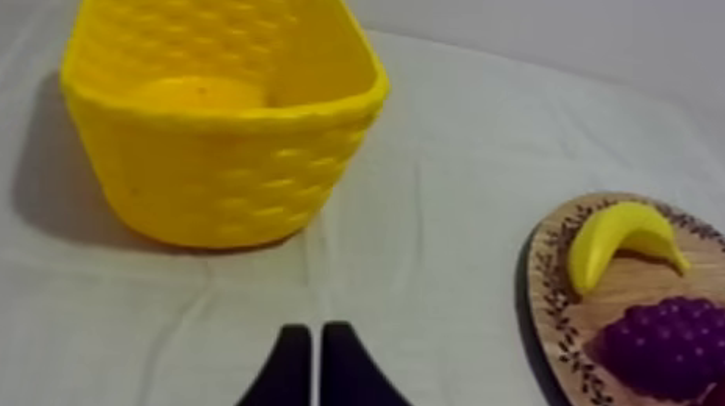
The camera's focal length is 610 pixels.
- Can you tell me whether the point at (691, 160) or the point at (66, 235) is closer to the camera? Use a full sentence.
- Of the point at (691, 160) and the point at (66, 235), the one in front from the camera's view is the point at (66, 235).
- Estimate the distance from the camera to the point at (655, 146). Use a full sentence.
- By my estimate, the point at (655, 146) is 65.6 cm from the camera.
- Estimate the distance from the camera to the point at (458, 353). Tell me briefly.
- The depth of the point at (458, 353) is 35.8 cm.
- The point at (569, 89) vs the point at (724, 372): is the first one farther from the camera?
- yep
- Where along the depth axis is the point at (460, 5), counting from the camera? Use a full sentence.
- In camera coordinates, the point at (460, 5) has a depth of 69.1 cm.
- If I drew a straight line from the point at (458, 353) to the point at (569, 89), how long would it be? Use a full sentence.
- The segment joining the point at (458, 353) and the point at (569, 89) has a length of 46.8 cm.
